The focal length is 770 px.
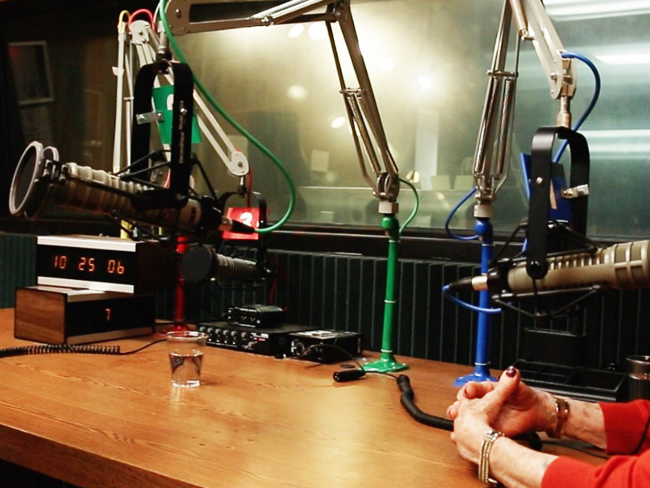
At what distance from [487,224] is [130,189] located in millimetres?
715

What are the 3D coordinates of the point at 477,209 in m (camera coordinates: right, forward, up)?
(0.33, 1.61, 0.07)

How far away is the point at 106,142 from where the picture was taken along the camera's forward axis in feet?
10.6

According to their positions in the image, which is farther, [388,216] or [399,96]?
[399,96]

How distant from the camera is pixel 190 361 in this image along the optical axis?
1.49 meters

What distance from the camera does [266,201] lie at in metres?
2.58

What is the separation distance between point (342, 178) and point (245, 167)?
0.56 metres

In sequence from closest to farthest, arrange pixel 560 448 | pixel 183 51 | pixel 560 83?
pixel 560 448
pixel 560 83
pixel 183 51

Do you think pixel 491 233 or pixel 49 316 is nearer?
pixel 491 233

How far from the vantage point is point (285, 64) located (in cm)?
263

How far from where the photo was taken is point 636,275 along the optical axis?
1050 mm

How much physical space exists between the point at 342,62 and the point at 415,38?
33cm

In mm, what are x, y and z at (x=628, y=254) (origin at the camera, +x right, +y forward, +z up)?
(436, 1066, -14)

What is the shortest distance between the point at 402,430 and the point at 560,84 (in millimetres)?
665

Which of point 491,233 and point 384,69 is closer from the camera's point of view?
point 491,233

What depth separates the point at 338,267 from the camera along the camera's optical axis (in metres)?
2.23

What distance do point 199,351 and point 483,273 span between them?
594 millimetres

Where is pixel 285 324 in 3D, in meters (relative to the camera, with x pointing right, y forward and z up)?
(-0.10, 2.03, -0.21)

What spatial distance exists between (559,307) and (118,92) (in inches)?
54.7

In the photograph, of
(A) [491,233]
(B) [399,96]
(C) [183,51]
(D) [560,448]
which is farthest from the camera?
(C) [183,51]

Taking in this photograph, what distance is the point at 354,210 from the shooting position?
7.90 ft

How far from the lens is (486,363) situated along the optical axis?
5.27 feet

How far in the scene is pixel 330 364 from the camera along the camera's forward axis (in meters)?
1.76
